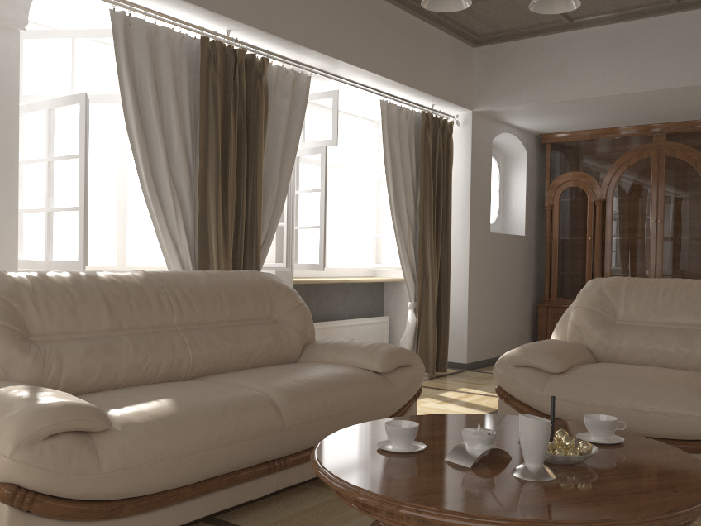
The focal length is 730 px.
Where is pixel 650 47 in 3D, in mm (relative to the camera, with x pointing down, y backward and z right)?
(-1642, -5603, 2286)

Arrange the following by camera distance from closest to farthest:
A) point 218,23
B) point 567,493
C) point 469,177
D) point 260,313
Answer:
point 567,493 → point 260,313 → point 218,23 → point 469,177

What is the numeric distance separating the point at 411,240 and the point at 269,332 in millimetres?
2774

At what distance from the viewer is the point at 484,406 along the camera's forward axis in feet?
16.0

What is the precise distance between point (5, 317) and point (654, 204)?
19.9ft

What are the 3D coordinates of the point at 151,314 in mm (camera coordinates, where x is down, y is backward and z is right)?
(212, -3006, -814)

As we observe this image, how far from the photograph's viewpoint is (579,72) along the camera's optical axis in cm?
593

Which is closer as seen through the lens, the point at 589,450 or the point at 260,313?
the point at 589,450

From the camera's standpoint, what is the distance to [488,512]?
5.44 ft

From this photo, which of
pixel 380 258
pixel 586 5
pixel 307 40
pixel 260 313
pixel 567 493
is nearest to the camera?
pixel 567 493

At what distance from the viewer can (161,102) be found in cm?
402

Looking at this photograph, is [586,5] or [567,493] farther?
[586,5]

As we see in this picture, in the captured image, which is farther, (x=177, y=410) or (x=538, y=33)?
(x=538, y=33)

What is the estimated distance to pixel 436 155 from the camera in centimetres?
616

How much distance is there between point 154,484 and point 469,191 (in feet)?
15.6

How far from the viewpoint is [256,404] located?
2657 mm

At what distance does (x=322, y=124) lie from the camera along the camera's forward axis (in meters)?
6.43

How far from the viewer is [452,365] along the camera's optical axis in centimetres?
658

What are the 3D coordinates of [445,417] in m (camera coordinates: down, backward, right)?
(0.57, -2.67, 0.35)

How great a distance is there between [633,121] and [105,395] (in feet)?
19.1

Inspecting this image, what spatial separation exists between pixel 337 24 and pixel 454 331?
294 centimetres

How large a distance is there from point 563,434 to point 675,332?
1777mm

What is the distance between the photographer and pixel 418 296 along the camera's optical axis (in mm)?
6045
